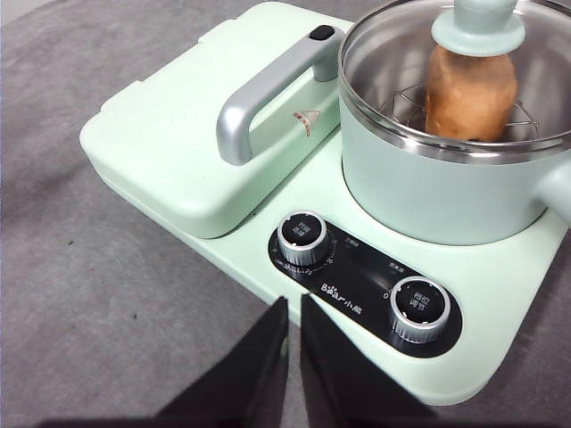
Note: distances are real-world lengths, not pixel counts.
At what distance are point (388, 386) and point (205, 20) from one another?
637 mm

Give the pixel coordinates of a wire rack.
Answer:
(405, 100)

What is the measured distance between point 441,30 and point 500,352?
18.4 cm

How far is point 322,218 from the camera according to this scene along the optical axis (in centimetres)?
26.7

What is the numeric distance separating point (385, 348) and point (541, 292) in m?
0.147

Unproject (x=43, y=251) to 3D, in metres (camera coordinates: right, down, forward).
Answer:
(-0.231, 0.036, 0.375)

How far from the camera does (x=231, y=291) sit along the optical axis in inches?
12.90

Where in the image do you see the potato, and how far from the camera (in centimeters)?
[470,93], 24.1 centimeters

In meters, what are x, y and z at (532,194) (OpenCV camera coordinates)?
(0.133, -0.010, 0.226)

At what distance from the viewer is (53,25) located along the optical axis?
657 mm

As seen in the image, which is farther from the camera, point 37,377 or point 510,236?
point 37,377

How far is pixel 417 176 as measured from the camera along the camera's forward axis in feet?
0.745

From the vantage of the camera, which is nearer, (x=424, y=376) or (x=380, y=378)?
(x=380, y=378)

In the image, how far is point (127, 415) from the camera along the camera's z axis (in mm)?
279

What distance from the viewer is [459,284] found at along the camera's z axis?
0.821 ft

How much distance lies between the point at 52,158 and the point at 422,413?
0.494 meters

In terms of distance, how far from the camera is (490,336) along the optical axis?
23.0 centimetres

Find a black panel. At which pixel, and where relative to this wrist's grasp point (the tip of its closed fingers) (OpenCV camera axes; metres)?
(360,288), offset (0.042, 0.019, 0.133)

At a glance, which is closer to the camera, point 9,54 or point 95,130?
point 95,130

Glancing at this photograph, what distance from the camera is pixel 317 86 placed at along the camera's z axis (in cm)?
32.6
